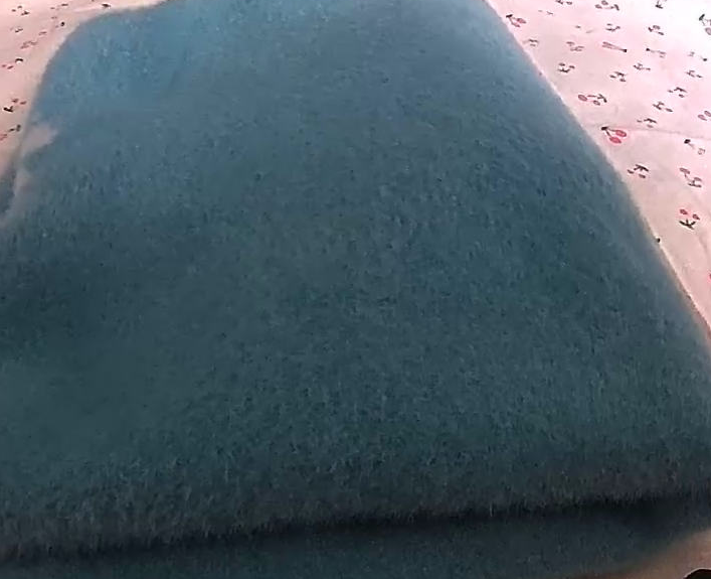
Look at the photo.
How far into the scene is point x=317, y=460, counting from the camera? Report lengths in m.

0.148 meters

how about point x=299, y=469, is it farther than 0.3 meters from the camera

No

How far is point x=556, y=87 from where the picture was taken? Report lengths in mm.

405 millimeters

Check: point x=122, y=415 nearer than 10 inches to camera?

Yes

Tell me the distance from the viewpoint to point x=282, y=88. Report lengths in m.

0.245 meters

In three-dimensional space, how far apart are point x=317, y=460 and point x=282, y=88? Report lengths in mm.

142 millimeters

